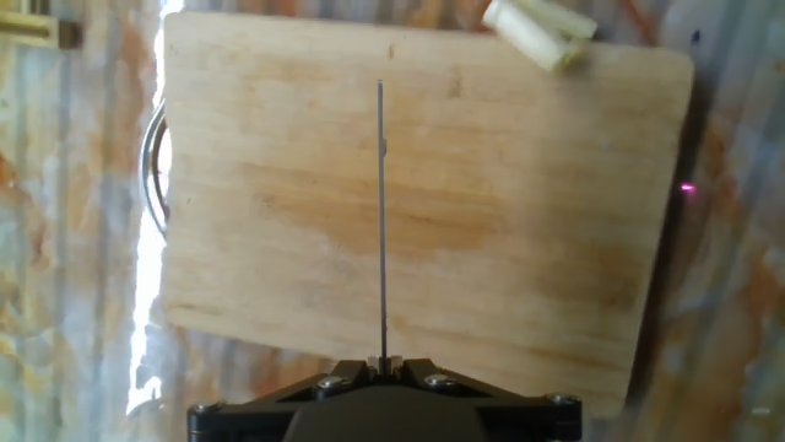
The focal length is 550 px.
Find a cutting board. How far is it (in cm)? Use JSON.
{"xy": [532, 152], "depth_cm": 33.8}
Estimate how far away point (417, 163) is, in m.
0.355
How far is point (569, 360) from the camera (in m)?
0.365
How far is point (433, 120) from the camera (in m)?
0.347
